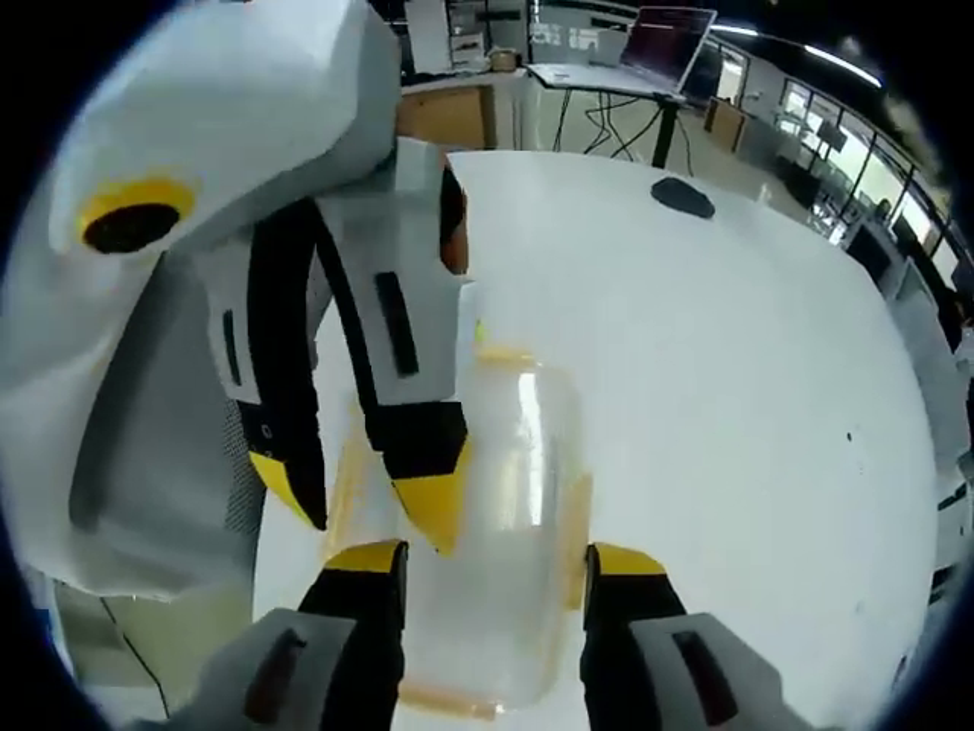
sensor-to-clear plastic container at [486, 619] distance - 0.17 m
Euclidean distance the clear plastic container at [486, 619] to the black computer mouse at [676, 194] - 0.54 m
